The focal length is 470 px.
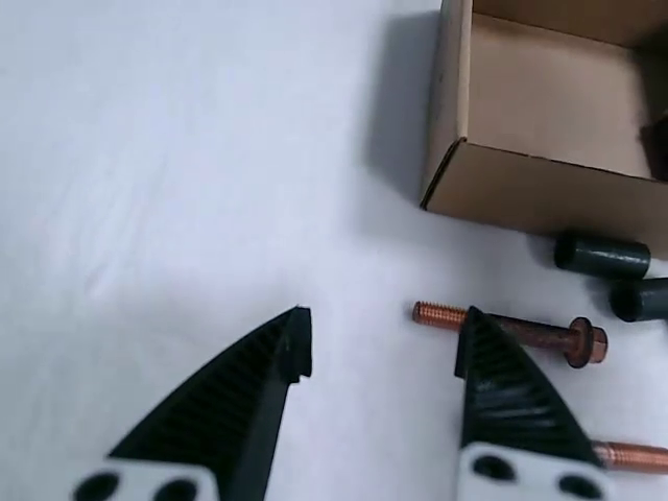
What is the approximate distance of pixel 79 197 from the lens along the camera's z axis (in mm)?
208

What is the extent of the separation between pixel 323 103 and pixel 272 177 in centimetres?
5.6

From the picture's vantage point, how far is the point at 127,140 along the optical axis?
22.6cm

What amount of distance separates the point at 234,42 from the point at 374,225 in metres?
0.138

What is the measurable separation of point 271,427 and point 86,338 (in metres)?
0.111

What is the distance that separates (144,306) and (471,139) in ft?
0.576

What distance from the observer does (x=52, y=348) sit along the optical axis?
17.6cm

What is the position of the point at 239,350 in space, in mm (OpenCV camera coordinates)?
(-22, 23, 110)

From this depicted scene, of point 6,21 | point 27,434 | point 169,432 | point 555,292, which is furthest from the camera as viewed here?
point 6,21

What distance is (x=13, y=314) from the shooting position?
0.181 meters

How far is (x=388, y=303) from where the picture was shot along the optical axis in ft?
0.654

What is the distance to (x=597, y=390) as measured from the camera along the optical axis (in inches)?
7.52

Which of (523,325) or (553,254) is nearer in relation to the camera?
(523,325)

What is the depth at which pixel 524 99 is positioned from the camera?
0.858 ft

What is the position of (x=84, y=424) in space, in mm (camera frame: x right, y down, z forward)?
(-88, 61, 165)

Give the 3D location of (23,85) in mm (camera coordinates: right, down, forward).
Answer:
(-156, -82, 236)

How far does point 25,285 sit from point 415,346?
0.157 m

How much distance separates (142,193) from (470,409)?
0.574ft

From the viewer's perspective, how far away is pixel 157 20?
0.880ft

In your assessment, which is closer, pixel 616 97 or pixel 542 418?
pixel 542 418

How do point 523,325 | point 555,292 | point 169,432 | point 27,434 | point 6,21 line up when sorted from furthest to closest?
1. point 6,21
2. point 555,292
3. point 523,325
4. point 27,434
5. point 169,432

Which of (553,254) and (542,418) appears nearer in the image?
(542,418)

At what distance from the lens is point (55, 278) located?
7.46 inches
